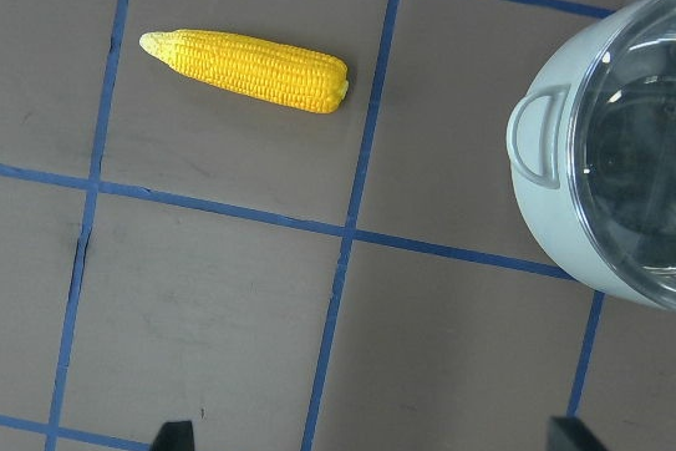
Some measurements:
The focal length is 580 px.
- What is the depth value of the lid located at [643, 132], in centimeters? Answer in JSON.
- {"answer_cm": 49}
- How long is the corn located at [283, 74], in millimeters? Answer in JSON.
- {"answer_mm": 184}
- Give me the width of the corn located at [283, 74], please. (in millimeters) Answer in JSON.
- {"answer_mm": 47}
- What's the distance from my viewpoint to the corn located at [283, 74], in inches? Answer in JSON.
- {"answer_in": 19}
